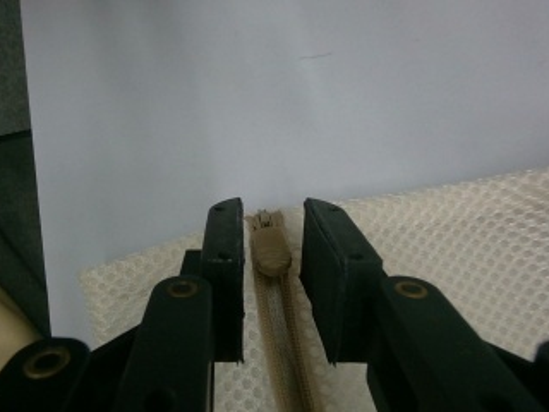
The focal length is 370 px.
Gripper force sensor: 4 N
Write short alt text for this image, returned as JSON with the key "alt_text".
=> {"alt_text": "Black gripper fingers on either side of a tan zipper on cream mesh fabric"}
Which is the more distant of point column 493, row 90 and the tan zipper located at column 282, row 327?
=> Point column 493, row 90.
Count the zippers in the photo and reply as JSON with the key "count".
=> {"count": 1}
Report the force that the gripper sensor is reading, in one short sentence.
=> The gripper force sensor reads 4 N.
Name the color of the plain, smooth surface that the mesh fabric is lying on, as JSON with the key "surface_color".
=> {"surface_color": "white"}
What is the depth value of the slider located at column 271, row 249 (cm)? A rough figure will do.
=> Approximately 10 centimetres.
